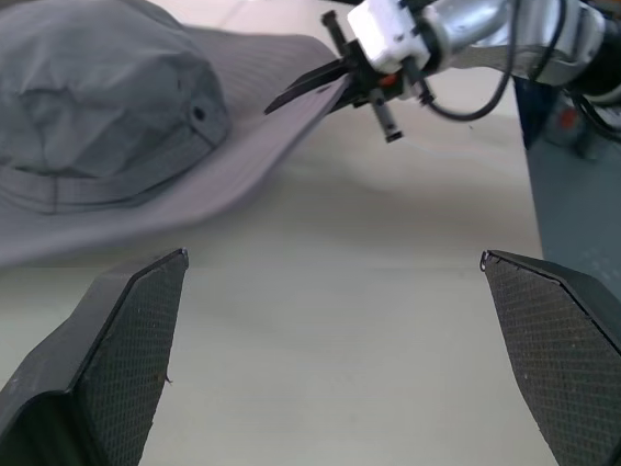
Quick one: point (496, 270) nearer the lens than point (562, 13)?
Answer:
Yes.
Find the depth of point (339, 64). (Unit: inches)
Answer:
12.5 inches.
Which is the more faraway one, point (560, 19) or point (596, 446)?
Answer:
Point (560, 19).
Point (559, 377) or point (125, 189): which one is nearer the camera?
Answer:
Point (559, 377).
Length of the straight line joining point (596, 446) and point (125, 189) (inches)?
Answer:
11.4 inches.
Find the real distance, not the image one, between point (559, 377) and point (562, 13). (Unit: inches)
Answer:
12.7 inches.
